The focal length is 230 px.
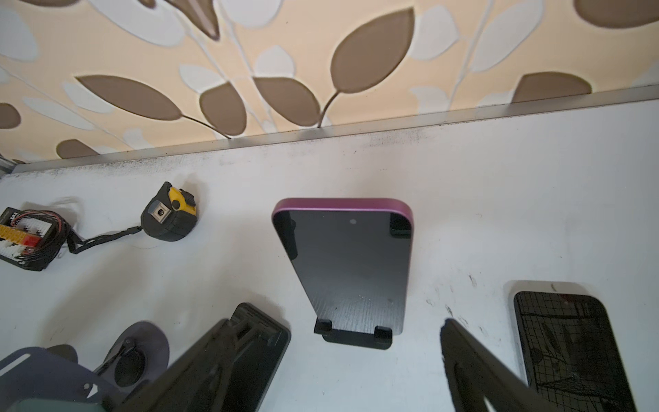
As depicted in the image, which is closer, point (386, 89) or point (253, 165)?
point (386, 89)

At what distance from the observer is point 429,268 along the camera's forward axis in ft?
0.81

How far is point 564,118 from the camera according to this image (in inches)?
11.14

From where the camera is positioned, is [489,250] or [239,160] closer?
[489,250]

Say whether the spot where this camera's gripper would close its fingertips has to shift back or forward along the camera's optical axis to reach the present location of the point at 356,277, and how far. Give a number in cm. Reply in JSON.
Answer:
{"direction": "forward", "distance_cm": 4.7}

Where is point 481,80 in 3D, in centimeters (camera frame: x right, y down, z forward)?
(18.3, -14.2, 29.6)

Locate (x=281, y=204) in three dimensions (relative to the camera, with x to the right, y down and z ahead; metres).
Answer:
(-0.028, 0.002, 0.115)

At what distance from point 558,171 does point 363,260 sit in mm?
275

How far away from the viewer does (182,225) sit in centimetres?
30.3

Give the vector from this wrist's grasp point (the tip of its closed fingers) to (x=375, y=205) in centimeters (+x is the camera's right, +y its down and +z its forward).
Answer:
(1.8, -4.8, 0.9)

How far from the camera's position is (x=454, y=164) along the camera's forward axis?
286mm

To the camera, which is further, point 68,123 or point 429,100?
point 68,123

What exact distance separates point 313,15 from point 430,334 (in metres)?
0.32

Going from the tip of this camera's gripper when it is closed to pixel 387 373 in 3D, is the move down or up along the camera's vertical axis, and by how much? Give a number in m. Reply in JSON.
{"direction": "down", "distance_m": 0.103}

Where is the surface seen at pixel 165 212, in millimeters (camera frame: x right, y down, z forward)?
(-221, 16, 294)

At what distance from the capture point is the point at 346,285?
152mm

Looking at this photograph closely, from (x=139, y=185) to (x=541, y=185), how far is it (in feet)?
1.84

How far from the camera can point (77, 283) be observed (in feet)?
1.05

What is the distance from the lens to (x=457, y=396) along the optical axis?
80 millimetres

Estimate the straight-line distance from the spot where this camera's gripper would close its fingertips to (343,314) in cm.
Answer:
10.0

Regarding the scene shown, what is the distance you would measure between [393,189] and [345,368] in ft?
0.62

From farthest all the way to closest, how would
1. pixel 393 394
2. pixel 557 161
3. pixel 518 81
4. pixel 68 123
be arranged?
pixel 68 123
pixel 518 81
pixel 557 161
pixel 393 394

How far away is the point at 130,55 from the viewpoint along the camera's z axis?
27.5cm

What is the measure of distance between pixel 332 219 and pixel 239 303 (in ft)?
0.72

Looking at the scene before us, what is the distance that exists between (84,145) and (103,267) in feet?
0.83

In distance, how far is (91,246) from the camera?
33.3 centimetres

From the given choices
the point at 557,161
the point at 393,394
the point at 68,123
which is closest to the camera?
the point at 393,394
